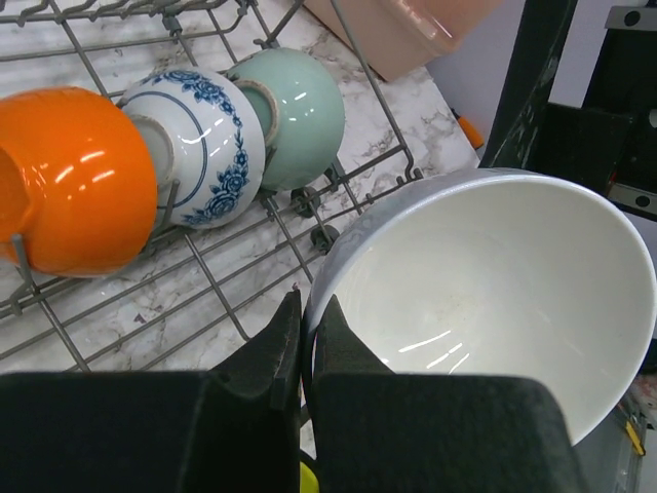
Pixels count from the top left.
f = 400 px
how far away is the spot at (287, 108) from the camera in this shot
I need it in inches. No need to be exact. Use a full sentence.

Relative to the camera, the spot at (287, 108) sits at a depth of 12in.

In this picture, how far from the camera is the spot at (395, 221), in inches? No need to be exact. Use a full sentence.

Measured from the camera, the spot at (395, 221) is 4in away.

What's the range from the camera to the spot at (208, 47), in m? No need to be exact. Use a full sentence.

Measured from the camera, the spot at (208, 47) is 0.43m away.

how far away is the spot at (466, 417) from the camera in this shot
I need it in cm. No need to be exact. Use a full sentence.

The depth of the spot at (466, 417) is 3cm.

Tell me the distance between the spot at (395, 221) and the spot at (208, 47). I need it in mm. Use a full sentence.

The spot at (395, 221) and the spot at (208, 47) are 412mm apart.

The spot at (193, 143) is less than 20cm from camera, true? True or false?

false

